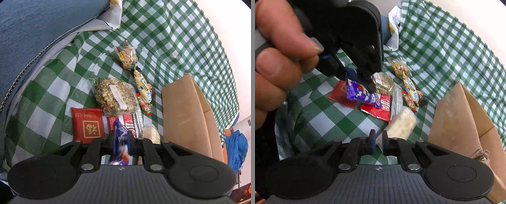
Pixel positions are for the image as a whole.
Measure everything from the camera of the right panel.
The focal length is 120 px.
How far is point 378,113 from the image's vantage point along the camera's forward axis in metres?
0.24

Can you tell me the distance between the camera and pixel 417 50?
568 millimetres

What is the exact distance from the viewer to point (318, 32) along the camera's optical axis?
88mm

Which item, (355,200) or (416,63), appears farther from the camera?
(416,63)

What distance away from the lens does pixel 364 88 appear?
0.19 metres

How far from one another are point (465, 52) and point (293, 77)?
74.0 cm

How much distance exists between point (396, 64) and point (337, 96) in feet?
0.82

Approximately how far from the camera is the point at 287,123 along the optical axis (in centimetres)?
14.9

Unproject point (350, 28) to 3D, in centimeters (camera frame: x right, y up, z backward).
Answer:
(-2.4, 6.6, -8.4)

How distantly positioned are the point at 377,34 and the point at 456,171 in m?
0.11

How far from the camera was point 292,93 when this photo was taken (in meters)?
0.16

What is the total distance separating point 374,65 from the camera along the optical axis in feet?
0.45

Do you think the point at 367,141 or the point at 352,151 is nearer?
the point at 352,151

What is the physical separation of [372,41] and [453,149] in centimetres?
19.3

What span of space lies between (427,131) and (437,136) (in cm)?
5.0

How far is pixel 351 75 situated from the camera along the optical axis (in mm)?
166

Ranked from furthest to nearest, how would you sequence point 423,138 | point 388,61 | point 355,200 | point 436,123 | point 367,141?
1. point 388,61
2. point 436,123
3. point 423,138
4. point 367,141
5. point 355,200

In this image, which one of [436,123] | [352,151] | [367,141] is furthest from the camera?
[436,123]

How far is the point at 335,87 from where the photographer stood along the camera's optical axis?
0.759 ft

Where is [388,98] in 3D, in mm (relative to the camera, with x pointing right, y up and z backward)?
(23, 14, -279)

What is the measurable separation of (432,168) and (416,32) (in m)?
0.66

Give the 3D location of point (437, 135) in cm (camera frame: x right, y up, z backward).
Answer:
(13.8, -7.1, -24.9)

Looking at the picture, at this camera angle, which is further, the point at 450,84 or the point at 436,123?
the point at 450,84
